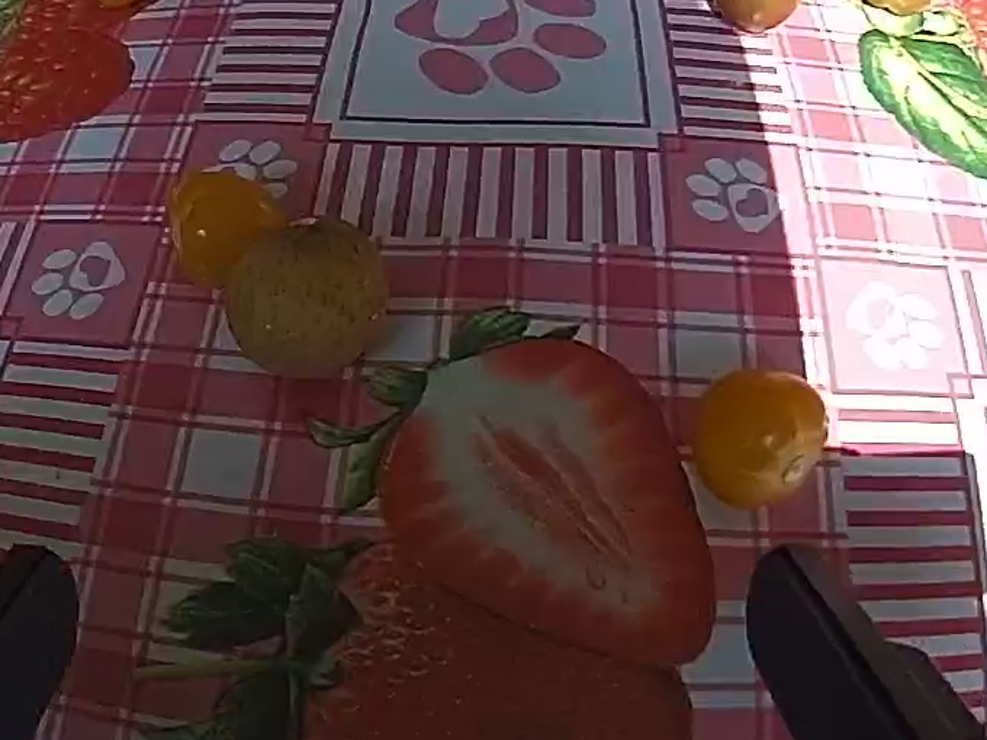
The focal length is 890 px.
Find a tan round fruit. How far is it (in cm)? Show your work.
Position in the image: (305, 293)
Endpoints: (227, 318), (384, 283)
Size in the image = sqrt((384 - 227)^2 + (318 - 283)^2) = 161 px
Physical size: about 2.6 cm
Depth = focal length * physical size / size in the image = 890 * 2.6 / 161 = 14.4 cm
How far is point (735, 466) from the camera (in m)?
0.124
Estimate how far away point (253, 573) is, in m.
0.134
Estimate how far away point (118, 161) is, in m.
0.182
